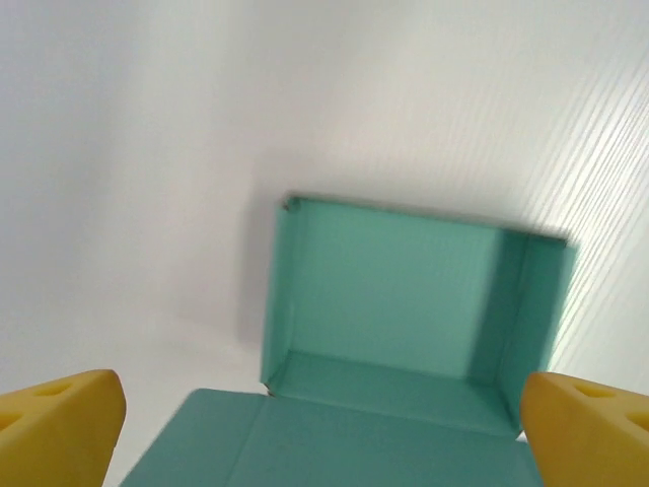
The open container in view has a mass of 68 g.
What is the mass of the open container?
The open container has a mass of 68 g.
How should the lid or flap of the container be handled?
It should be moved gently along its hinged edge so that it does not bend or tear.
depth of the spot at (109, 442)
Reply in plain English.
In this image, the depth of the spot at (109, 442) is roughly 9.4 centimeters.
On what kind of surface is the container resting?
A plain, whitish surface
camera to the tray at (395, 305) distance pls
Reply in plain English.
The estimated depth of the tray at (395, 305) from the camera is 24.8 centimeters.
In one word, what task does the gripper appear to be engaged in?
Grasping
